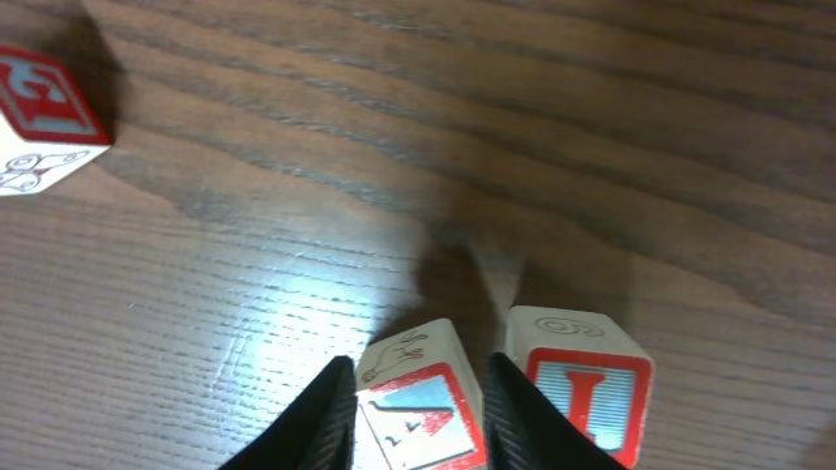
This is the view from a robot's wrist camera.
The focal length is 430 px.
1. Should the TCP slide left or right to align with the block at [584, 363]?
right
2. What advance is still needed to bring the fingertips level with the cube at [54, 136]?
approximately 0.038m
3. If the end effector should aim straight at the cube at [54, 136], what in-plane move is needed?
left: 0.094m and up: 0.049m
4. Along the gripper frame's vertical axis, how far is the block at [584, 363] from where the gripper points?
up: 0.003m
